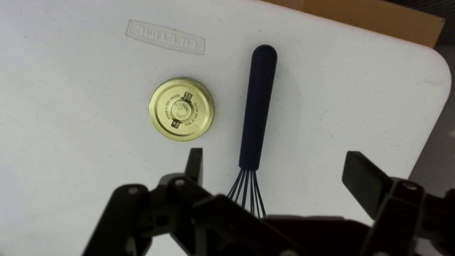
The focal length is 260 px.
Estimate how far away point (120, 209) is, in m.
0.095
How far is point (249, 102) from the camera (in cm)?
25.7
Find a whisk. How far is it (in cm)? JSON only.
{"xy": [264, 57], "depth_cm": 24.4}
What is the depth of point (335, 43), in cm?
26.1
